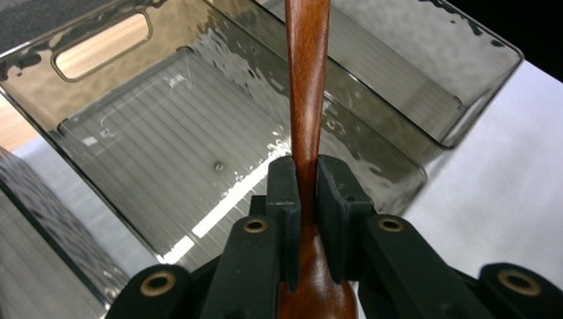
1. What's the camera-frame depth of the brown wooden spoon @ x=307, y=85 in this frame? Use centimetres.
The brown wooden spoon @ x=307, y=85 sits about 8.7 centimetres away.
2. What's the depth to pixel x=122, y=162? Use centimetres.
About 24.6 centimetres.
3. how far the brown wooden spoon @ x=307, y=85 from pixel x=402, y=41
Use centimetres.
Roughly 30.3 centimetres in a straight line.
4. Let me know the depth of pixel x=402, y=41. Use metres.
Looks like 0.333 metres.
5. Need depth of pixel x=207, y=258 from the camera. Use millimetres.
About 223 millimetres.
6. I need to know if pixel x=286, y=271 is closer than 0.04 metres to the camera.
no
